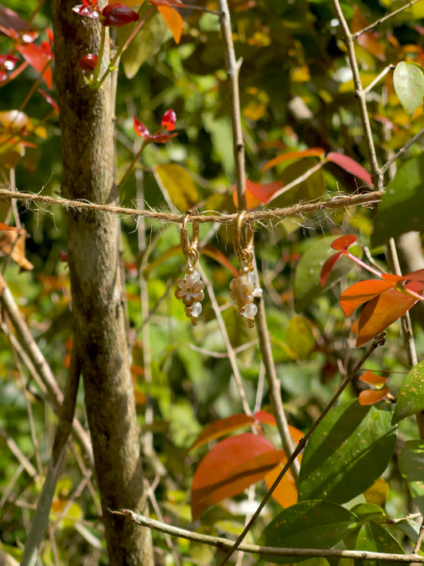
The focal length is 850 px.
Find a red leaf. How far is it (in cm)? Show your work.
Location: (231, 470)
Opposite edges: (191, 501), (269, 442)
Apparent size = √((269 - 191)² + (501 - 442)²) = 98 px
True size ≈ 3.2 cm
Depth = focal length · true size / apparent size = 850 · 3.2 / 98 = 27.8 cm
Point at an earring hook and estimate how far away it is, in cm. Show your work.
Location: (247, 239)
Opposite edges: (241, 210), (246, 267)
Apparent size = √((246 - 241)² + (267 - 210)²) = 57 px
True size ≈ 1.5 cm
Depth = focal length · true size / apparent size = 850 · 1.5 / 57 = 22.4 cm
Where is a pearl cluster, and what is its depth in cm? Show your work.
Location: (245, 295)
Opposite edges: (242, 272), (249, 327)
Apparent size = √((249 - 242)² + (327 - 272)²) = 55 px
True size ≈ 1.4 cm
Depth = focal length · true size / apparent size = 850 · 1.4 / 55 = 21.6 cm
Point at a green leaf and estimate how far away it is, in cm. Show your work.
Location: (347, 453)
Opposite edges: (301, 500), (383, 410)
Apparent size = √((383 - 301)² + (500 - 410)²) = 122 px
True size ≈ 3.5 cm
Depth = focal length · true size / apparent size = 850 · 3.5 / 122 = 24.4 cm
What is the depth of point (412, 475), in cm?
22.9
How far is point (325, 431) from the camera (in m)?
0.25
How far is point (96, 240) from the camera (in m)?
0.27
